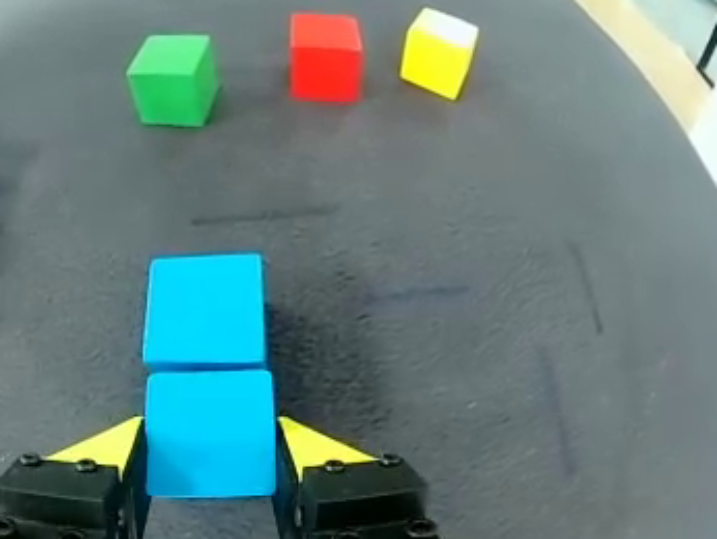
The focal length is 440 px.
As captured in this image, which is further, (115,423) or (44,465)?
(115,423)

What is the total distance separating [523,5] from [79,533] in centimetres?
39.3

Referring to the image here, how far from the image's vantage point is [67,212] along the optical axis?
0.468 feet

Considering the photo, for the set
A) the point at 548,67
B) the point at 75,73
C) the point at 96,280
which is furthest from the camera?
the point at 548,67

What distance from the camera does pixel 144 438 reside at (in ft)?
0.272

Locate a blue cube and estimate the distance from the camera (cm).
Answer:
[212, 434], 8.6 cm

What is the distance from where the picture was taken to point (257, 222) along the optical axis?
0.153 metres

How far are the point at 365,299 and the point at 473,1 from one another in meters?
0.259

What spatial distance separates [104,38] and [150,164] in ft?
0.408

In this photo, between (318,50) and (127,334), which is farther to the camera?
(318,50)

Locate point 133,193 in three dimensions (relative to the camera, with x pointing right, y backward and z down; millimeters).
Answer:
(-85, -151, -30)

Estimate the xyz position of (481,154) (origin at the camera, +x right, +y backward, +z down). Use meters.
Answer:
(0.058, -0.188, -0.050)

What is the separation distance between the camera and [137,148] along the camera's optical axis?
0.535ft

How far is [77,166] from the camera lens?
15.4 cm

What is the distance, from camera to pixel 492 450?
0.126m

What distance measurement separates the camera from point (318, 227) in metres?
0.156

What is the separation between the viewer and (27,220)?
13.8 centimetres
